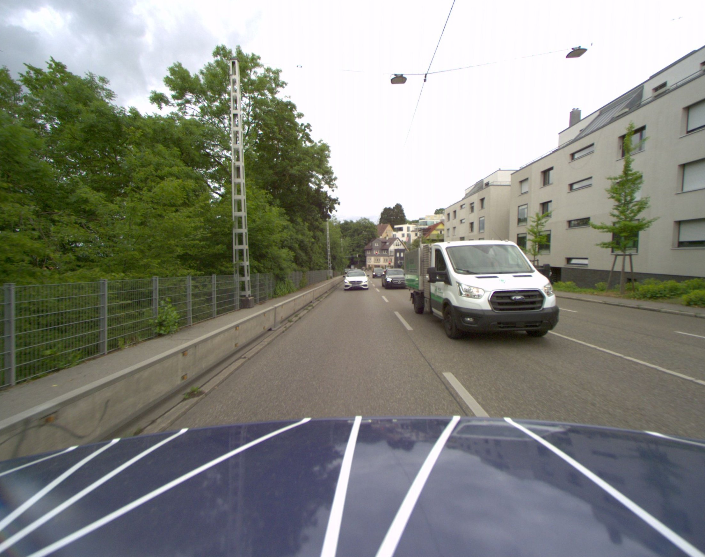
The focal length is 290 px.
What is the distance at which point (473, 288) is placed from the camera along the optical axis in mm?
6317

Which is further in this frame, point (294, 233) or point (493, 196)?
point (493, 196)

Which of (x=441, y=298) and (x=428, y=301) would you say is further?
(x=428, y=301)

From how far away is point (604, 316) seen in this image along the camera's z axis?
9.60m

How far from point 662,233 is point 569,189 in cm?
818

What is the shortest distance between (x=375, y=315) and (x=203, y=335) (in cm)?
529

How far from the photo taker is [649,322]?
845cm

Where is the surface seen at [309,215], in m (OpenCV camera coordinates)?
(-3.53, -5.13, 23.71)

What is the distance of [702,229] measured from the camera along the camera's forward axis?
13482 millimetres

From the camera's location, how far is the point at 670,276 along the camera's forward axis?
48.3 feet

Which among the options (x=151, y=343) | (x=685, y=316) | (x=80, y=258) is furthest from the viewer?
(x=685, y=316)

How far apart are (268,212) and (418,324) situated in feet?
34.8

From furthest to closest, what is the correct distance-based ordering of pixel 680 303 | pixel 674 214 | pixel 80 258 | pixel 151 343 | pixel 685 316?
pixel 674 214, pixel 680 303, pixel 685 316, pixel 80 258, pixel 151 343

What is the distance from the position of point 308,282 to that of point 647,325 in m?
19.2

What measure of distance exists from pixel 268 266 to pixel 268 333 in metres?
7.95

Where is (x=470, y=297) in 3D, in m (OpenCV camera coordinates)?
(2.56, 0.41, 6.26)

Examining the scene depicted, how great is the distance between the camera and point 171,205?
6.78m

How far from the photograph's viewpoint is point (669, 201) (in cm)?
1467

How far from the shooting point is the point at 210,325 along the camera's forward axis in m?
8.08

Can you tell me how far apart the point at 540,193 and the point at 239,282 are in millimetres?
26907

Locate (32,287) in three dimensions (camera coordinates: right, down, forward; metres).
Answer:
(-4.61, 0.13, 4.30)

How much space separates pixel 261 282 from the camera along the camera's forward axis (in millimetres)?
12829

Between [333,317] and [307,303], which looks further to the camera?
[307,303]
